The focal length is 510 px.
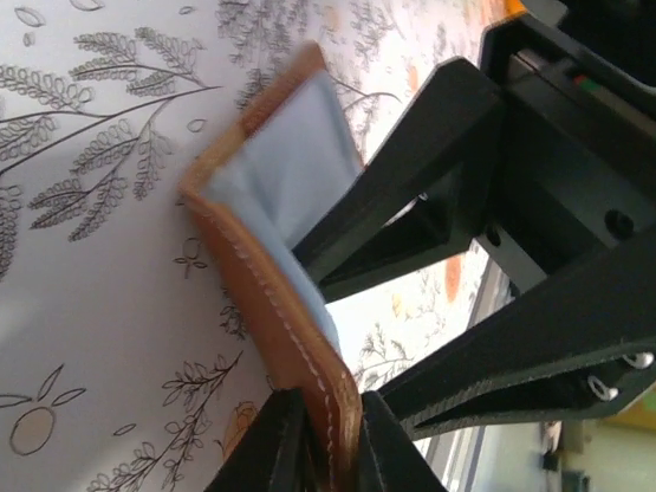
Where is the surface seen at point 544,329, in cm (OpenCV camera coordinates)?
(4.2, 1.6, 10.1)

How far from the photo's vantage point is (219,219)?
122mm

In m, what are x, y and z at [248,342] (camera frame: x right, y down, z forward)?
(-0.023, 0.028, 0.148)

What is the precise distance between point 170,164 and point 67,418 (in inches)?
2.28

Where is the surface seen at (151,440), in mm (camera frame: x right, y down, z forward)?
(-40, 45, 117)

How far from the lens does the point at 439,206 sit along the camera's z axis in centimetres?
15.8

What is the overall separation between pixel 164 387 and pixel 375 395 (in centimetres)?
5.7

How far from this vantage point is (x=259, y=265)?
0.115 m

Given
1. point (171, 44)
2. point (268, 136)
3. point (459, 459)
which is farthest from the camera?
point (459, 459)

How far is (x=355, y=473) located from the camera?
86 mm

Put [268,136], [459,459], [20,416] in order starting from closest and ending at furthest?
[20,416] → [268,136] → [459,459]

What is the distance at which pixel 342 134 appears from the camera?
189mm

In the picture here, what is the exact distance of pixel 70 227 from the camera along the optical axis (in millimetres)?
97

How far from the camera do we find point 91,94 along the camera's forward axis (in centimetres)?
9.9

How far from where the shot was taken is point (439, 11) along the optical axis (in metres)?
0.305

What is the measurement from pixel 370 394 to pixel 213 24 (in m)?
0.100

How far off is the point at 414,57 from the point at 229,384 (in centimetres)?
20.0

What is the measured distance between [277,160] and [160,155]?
45 millimetres

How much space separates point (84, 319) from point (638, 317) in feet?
0.348

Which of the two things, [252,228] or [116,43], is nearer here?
[116,43]

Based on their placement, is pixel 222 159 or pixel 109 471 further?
pixel 222 159

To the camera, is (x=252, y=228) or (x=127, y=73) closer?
(x=127, y=73)

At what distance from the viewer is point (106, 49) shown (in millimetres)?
102
